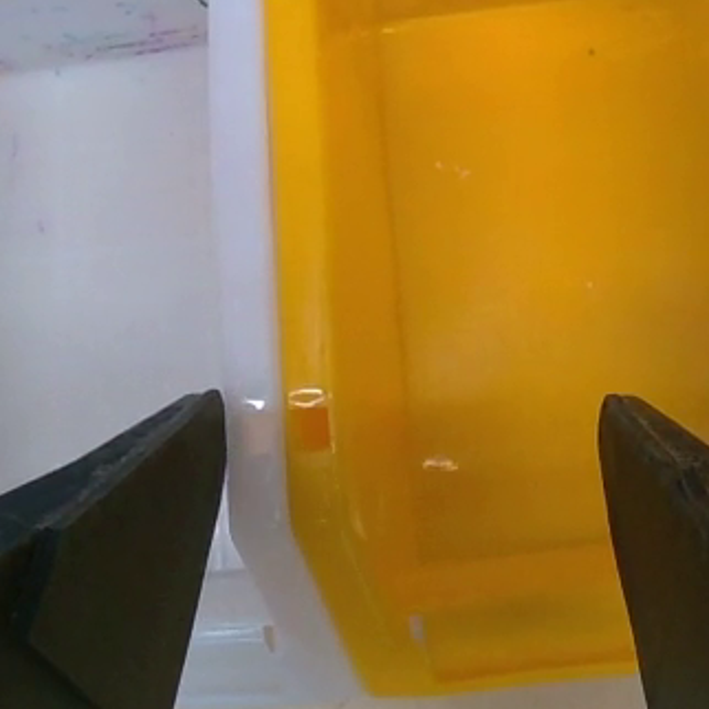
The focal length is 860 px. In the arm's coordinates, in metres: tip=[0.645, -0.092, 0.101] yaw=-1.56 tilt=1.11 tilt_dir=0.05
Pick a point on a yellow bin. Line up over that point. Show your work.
Yellow bin: at (619, 115)
Spot straight below the gripper: (447, 442)
Error right in the image ≈ 0.047 m
Error up in the image ≈ 0.084 m
Image right, in the arm's axes = (cos(yaw), sin(yaw)) = (cos(-1.56), sin(-1.56)) = (0.011, -1.000)
Image up, in the arm's axes = (-sin(yaw), cos(yaw)) = (1.000, 0.011)
Move = error right × image right + error up × image up = 0.047 × (0.011, -1.000) + 0.084 × (1.000, 0.011) = (0.085, -0.046) m
New position = tip + move = (0.645, -0.092) + (0.085, -0.046) = (0.730, -0.138) m
Distance to move = √(0.085² + (-0.046)²) = 0.097 m
Already lined up (within 0.02 m)? 0.097 ≥ 0.02, so no
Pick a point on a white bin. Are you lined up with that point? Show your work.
White bin: at (7, 238)
Spot straight below the gripper: (447, 442)
Error right in the image ≈ -0.124 m
Error up in the image ≈ 0.059 m
Image right, in the arm's axes = (cos(yaw), sin(yaw)) = (cos(-1.56), sin(-1.56)) = (0.011, -1.000)
Image up, in the arm's axes = (-sin(yaw), cos(yaw)) = (1.000, 0.011)
Move = error right × image right + error up × image up = -0.124 × (0.011, -1.000) + 0.059 × (1.000, 0.011) = (0.058, 0.125) m
New position = tip + move = (0.645, -0.092) + (0.058, 0.125) = (0.703, 0.033) m
Distance to move = √(0.058² + 0.125²) = 0.138 m
Lined up (within 0.02 m)? 0.138 ≥ 0.02, so no
